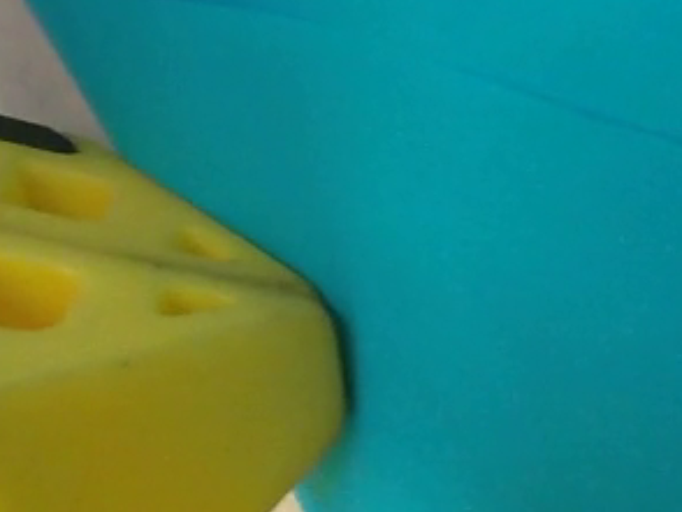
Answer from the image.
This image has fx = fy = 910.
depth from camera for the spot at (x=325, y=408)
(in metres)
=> 0.086 m
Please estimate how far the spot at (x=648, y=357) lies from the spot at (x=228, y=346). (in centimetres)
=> 3.4 cm
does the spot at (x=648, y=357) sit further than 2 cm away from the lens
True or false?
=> true
